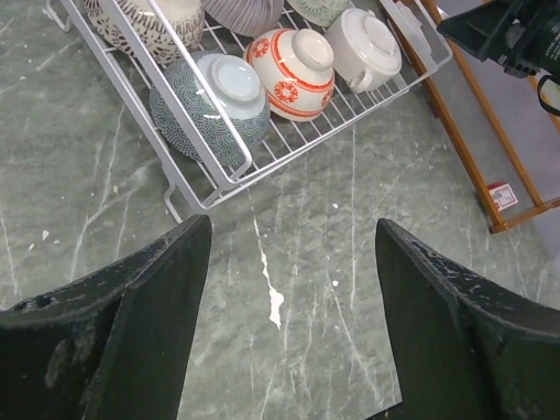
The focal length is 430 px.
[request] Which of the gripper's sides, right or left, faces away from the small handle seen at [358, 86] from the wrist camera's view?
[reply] Left.
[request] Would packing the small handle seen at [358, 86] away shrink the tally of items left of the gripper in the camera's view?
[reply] No.
